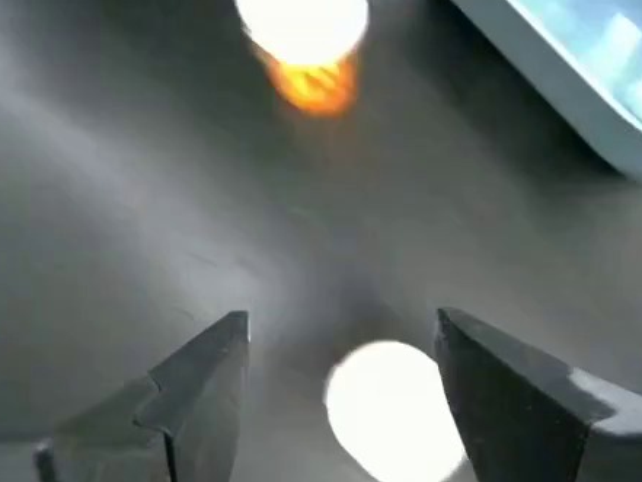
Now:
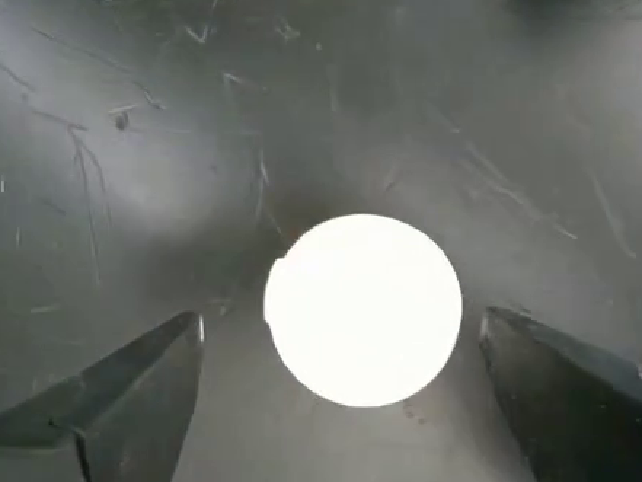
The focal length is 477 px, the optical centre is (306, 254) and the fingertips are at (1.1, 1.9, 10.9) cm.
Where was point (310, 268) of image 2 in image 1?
[363, 373]
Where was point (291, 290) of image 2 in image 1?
[346, 384]
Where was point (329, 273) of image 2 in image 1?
[375, 377]
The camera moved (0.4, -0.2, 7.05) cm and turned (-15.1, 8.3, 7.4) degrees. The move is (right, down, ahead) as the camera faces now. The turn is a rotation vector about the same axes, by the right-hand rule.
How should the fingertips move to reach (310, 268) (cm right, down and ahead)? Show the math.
Match in image 1: (363, 373)
Lens distortion: too large to triangulate
Depth ≈ 11.4 cm
Right of the camera = (x − centre x) × depth ÷ focal length = (310 − 306) × 11.4 ÷ 477 = 0.1 cm
Down from the camera = (y − centre y) × depth ÷ focal length = (268 − 254) × 11.4 ÷ 477 = 0.3 cm
From the fingertips = (right, down, depth) − fingertips = (0.1, 0.3, 11.4) − (1.1, 1.9, 10.9) = (-1.0, -1.6, 0.5) cm
Between the fingers? maybe
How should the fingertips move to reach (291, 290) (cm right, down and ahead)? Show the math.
Match in image 1: (346, 384)
Lens distortion: too large to triangulate
Depth ≈ 11.3 cm
Right of the camera = (x − centre x) × depth ÷ focal length = (291 − 306) × 11.3 ÷ 477 = -0.4 cm
Down from the camera = (y − centre y) × depth ÷ focal length = (290 − 254) × 11.3 ÷ 477 = 0.9 cm
From the fingertips = (right, down, depth) − fingertips = (-0.4, 0.9, 11.3) − (1.1, 1.9, 10.9) = (-1.5, -1.0, 0.4) cm
Between the fingers? maybe
